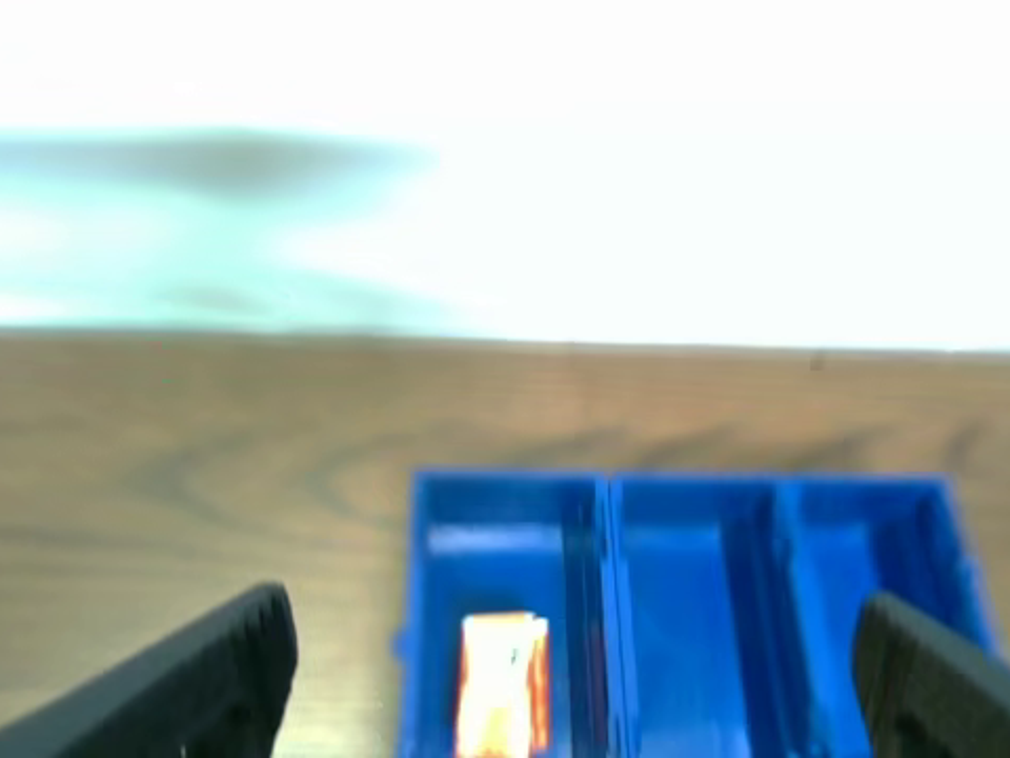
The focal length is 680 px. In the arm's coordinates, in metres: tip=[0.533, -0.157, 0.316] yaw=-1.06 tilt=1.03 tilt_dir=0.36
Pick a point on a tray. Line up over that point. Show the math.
Tray: pixel (701, 550)
Going straight down, the gripper lands at: (444, 744)
Offset right in the picture ≈ 0.144 m
Offset up in the picture ≈ 0.116 m
Picture right, in the arm's axes = (cos(yaw), sin(yaw)) = (cos(-1.06), sin(-1.06)) = (0.489, -0.872)
Picture up, in the arm's axes = (-sin(yaw), cos(yaw)) = (0.872, 0.489)
Move = offset right × picture right + offset up × picture up = 0.144 × (0.489, -0.872) + 0.116 × (0.872, 0.489) = (0.172, -0.069) m
New position = tip + move = (0.533, -0.157) + (0.172, -0.069) = (0.705, -0.226) m
Distance to move = √(0.172² + (-0.069)²) = 0.185 m
Lined up to begin with (within 0.02 m)? 0.185 ≥ 0.02, so no
